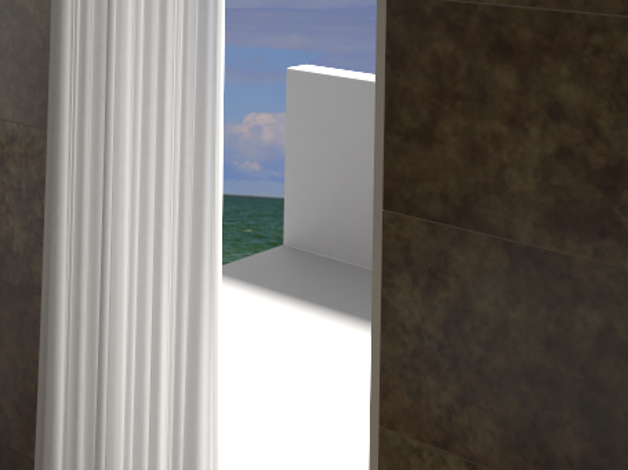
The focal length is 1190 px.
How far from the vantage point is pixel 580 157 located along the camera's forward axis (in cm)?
183

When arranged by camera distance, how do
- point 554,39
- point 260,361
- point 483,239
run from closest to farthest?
1. point 554,39
2. point 483,239
3. point 260,361

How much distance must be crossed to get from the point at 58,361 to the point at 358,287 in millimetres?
2642

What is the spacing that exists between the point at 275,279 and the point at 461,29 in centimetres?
336

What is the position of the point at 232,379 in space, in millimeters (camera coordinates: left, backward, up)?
(274, -4221, -456)

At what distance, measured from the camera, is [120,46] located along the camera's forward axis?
91.4 inches

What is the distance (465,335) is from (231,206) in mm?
15384

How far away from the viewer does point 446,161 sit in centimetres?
197

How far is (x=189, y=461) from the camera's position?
2388mm

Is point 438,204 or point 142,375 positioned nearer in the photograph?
point 438,204

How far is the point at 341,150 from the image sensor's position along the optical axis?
210 inches

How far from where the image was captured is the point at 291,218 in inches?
220

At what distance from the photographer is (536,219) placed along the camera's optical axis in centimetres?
190

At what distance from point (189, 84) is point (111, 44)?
0.21 meters

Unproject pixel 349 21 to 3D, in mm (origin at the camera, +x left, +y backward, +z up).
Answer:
(-531, -16496, 2858)

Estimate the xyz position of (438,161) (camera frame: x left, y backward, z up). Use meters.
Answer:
(-0.20, -1.98, 0.12)

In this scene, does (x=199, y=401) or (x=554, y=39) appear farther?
(x=199, y=401)

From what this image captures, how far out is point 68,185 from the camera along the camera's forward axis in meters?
2.52

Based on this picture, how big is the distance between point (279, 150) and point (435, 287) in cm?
1509

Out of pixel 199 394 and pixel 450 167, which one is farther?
pixel 199 394

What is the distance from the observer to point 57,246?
254 centimetres

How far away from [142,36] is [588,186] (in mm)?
916

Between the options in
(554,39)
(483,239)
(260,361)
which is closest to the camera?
(554,39)
